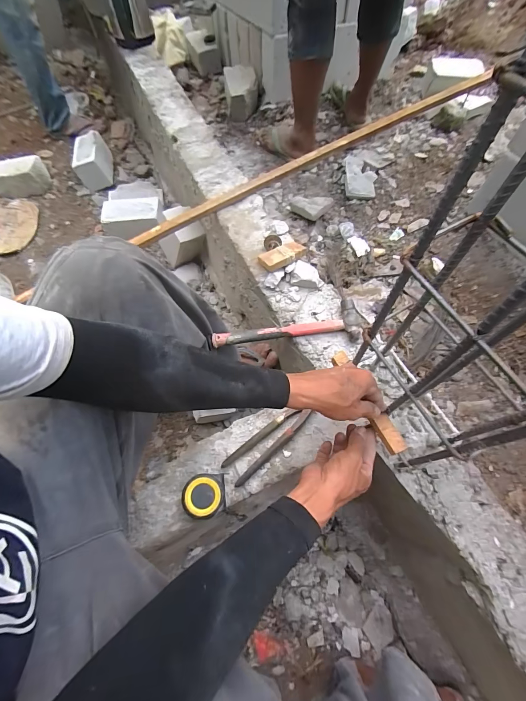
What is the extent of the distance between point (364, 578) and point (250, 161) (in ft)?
4.194

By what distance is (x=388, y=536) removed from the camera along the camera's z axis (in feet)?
2.430

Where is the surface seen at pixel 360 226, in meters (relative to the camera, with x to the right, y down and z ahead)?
(0.304, -0.387, 0.970)

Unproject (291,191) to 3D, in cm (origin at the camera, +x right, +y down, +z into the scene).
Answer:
(9.5, -53.1, 104.2)

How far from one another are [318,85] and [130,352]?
3.002 feet

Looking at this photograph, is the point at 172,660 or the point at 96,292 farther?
the point at 96,292

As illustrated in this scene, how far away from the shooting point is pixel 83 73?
4.675 ft

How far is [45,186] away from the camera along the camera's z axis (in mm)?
1150

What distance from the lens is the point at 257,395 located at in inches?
14.35

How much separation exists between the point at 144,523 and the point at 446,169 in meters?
1.302

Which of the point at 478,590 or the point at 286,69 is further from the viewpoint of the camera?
the point at 286,69

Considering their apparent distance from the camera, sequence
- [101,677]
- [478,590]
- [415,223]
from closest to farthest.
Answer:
[101,677], [478,590], [415,223]

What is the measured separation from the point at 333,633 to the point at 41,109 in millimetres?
1957

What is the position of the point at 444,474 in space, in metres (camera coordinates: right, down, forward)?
(0.310, 0.212, 0.532)

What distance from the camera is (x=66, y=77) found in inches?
56.67

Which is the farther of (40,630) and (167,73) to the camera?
(167,73)

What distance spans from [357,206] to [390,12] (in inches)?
17.75

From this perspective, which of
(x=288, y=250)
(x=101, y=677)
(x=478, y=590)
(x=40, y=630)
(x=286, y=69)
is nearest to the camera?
(x=101, y=677)

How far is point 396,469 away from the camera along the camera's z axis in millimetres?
550

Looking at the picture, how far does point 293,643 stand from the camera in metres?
0.675

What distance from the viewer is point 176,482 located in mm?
551

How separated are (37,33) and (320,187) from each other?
1.056m

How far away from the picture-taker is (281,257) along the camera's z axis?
27.52 inches
